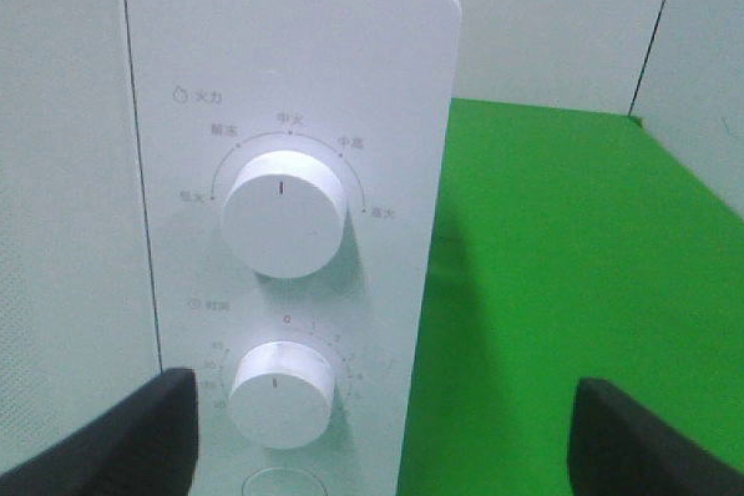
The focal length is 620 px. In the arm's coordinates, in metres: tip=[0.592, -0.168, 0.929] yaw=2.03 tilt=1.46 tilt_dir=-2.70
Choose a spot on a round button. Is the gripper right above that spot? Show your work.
Round button: pixel (283, 495)
Spot straight below the gripper: below the image
Gap right in the image ≈ -0.026 m
Gap up in the image ≈ 0.089 m
Image right, in the arm's axes = (cos(yaw), sin(yaw)) = (cos(2.03), sin(2.03)) = (-0.443, 0.896)
Image up, in the arm's axes = (-sin(yaw), cos(yaw)) = (-0.896, -0.443)
Move = gap right × image right + gap up × image up = -0.026 × (-0.443, 0.896) + 0.089 × (-0.896, -0.443) = (-0.068, -0.063) m
New position = tip + move = (0.592, -0.168) + (-0.068, -0.063) = (0.524, -0.231) m
Length of the move = √((-0.068)² + (-0.063)²) = 0.093 m
Lined up (within 0.02 m)? 0.093 ≥ 0.02, so no
